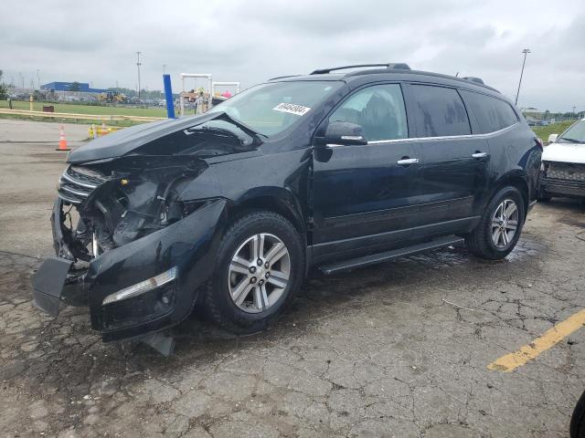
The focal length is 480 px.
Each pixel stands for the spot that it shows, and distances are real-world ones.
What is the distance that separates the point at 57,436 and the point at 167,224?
1231 millimetres

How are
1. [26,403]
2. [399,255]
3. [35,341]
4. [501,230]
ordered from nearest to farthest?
[26,403] < [35,341] < [399,255] < [501,230]

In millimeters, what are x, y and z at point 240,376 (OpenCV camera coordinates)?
(-304, 927, 2834)

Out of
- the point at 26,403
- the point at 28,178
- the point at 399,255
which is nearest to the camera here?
the point at 26,403

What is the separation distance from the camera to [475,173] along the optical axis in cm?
474

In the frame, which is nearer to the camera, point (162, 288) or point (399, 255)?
point (162, 288)

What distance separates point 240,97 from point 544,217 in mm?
5863

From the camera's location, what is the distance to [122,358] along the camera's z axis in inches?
118

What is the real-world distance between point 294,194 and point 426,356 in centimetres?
141

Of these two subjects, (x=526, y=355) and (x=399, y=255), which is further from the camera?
(x=399, y=255)

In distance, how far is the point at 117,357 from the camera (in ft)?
9.84

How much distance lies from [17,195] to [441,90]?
21.5 feet

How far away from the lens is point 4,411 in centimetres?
247

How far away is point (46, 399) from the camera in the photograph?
2.56 metres

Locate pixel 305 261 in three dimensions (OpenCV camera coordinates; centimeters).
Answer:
(10, 32, 365)

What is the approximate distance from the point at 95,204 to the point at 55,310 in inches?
27.4

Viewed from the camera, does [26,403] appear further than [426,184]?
No

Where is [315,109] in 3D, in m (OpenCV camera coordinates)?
(0.18, -0.84, 3.69)

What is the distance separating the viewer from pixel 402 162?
4027 mm

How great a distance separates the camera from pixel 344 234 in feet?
12.5

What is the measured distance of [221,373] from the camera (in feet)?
9.37

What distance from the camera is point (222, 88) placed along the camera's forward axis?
16.5 meters

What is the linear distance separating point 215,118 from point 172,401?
1819 millimetres
